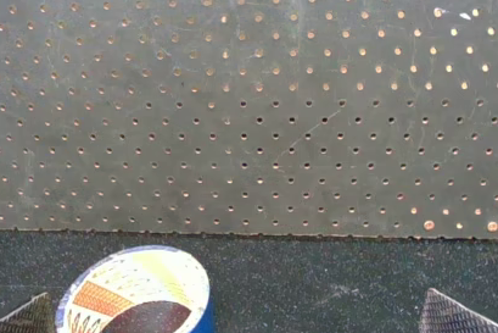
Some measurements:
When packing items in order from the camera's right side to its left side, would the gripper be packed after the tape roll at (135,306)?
no

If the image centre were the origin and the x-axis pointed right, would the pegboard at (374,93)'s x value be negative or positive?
positive

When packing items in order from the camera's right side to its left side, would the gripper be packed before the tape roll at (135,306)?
yes

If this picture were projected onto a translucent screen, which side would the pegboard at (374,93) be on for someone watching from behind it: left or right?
left

